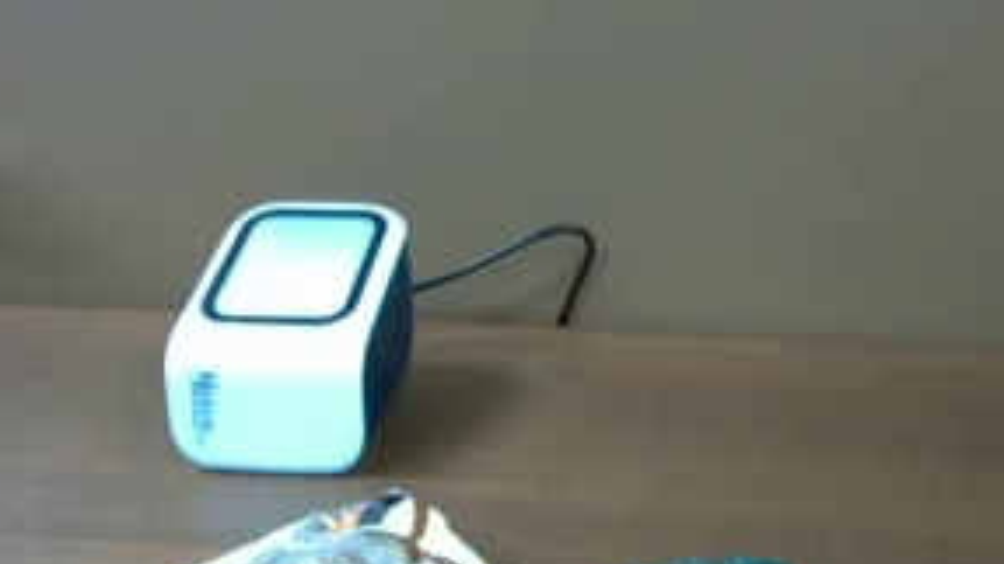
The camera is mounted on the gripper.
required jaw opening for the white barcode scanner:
105 mm
